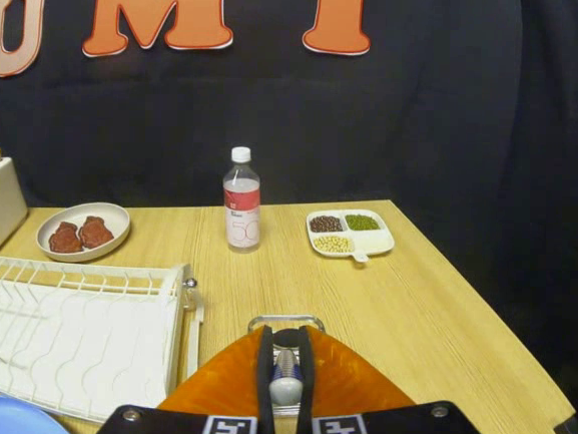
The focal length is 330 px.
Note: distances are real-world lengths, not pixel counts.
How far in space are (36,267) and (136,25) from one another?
58.0 centimetres

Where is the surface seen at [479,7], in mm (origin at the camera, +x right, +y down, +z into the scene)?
(491, -593, 555)

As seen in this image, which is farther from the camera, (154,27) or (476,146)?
(476,146)

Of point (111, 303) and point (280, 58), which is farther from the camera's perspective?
point (280, 58)

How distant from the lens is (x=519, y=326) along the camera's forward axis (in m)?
0.740

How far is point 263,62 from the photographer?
0.621 m

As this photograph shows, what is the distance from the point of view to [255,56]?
0.612 metres

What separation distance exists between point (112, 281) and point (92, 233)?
0.160 meters

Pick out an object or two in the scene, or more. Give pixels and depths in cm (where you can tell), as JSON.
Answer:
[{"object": "spoon", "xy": [286, 384]}, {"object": "water bottle", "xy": [242, 202]}, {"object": "wooden table", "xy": [435, 323], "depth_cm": 40.0}, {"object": "white dish rack", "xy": [52, 328], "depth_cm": 32.3}, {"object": "basket", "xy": [286, 319]}]

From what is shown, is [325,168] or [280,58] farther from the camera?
[325,168]

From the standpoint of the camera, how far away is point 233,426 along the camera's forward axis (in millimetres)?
68

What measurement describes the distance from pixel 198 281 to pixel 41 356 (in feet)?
0.882

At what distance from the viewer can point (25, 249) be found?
0.472 meters

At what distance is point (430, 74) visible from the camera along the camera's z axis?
0.667 m

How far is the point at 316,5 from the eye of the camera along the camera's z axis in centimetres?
56.1

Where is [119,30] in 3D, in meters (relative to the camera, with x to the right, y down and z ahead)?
(-0.369, -0.457, 0.531)

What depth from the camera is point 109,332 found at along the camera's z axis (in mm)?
343

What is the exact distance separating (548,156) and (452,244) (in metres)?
0.419
